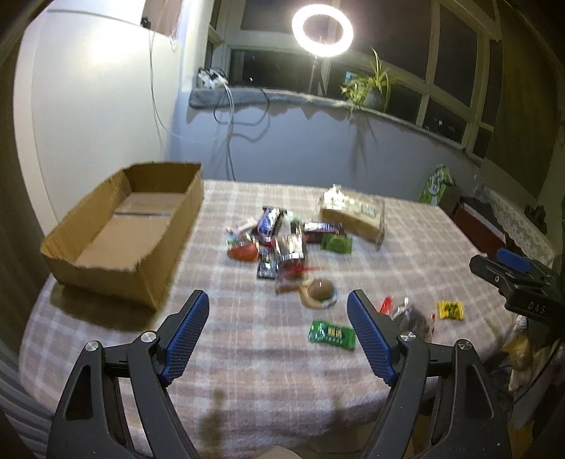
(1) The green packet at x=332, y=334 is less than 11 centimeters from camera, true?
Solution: no
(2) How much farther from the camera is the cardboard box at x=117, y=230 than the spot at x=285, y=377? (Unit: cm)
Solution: 11.4
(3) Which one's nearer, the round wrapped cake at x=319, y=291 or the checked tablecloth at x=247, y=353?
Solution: checked tablecloth
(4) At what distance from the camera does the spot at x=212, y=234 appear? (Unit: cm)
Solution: 29.6
